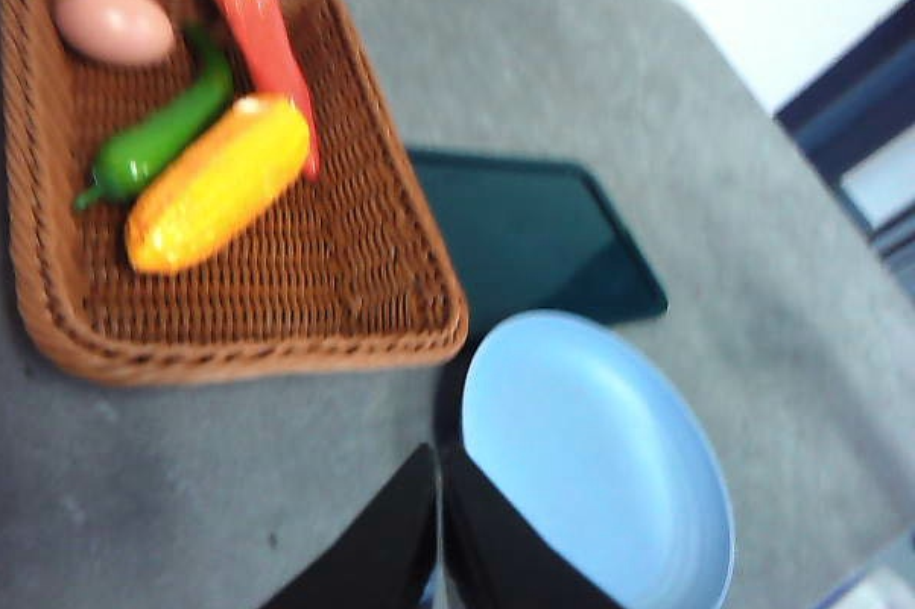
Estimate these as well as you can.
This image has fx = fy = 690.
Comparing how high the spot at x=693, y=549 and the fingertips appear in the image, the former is lower.
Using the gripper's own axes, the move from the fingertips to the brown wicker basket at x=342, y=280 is 57 mm left, 59 mm down and 267 mm forward.
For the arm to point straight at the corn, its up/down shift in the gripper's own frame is 10 mm up.
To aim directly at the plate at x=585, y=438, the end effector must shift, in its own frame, down.
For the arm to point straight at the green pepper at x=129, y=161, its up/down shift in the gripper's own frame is 16 mm up.
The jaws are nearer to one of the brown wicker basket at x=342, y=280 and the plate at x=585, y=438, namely the brown wicker basket.
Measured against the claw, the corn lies left.
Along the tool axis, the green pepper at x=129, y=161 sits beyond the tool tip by 224 mm.
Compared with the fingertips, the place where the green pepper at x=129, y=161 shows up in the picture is higher.
